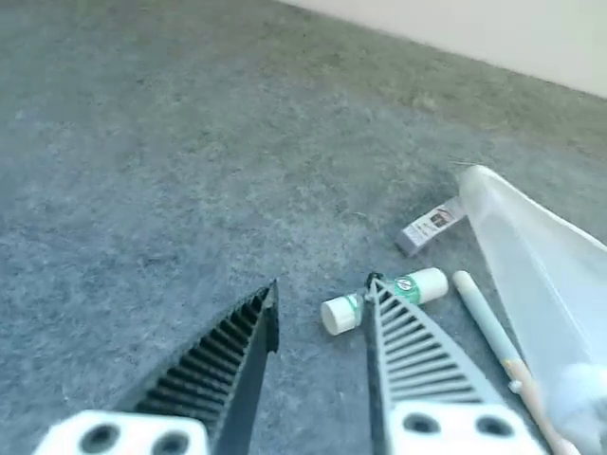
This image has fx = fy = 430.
### From the camera's point of view, is the spot at (186,26) more than 800 mm away? Reply YES or NO.
NO

### From the camera's point of view, is the white glue stick seen at (410,288) more than 100 mm away? Reply YES or NO.
YES

### From the camera's point of view, is the spot at (384,102) more than 760 mm away? Reply YES or NO.
NO

### From the camera's point of view, is the spot at (309,325) more than 100 mm away? Reply YES or NO.
YES

### From the camera's point of view, is the spot at (189,96) more than 730 mm away? Reply YES or NO.
NO

### From the camera's point of view, is the spot at (73,426) more than 200 mm away? Reply YES or NO.
NO

